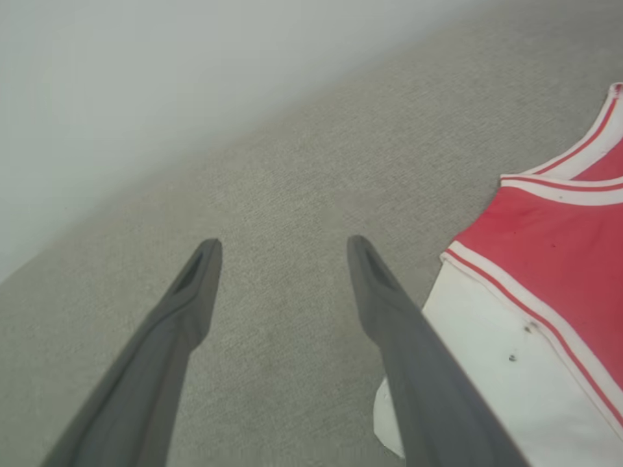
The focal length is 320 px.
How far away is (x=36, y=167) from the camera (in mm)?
427

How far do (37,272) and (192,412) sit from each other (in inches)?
10.96

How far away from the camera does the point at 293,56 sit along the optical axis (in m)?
0.47

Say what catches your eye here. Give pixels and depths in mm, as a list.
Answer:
- garment (599, 259): 212 mm

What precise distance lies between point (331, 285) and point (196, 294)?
0.578ft

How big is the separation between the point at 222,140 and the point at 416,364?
0.52 metres

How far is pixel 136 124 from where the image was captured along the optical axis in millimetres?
448

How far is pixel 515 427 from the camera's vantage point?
0.19 m

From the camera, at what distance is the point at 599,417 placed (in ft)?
0.61

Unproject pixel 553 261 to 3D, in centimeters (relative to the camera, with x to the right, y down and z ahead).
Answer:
(16.5, 1.9, 21.9)

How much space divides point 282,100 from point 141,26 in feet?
0.73

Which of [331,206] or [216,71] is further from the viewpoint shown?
[216,71]

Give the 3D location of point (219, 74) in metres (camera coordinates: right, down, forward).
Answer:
(-0.132, -0.229, 0.446)

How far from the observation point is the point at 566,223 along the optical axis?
0.745ft

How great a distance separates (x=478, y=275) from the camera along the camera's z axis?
8.91 inches

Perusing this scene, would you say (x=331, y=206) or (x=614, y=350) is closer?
(x=614, y=350)

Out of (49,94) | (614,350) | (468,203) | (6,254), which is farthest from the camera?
(6,254)

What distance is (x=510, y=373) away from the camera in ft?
0.66
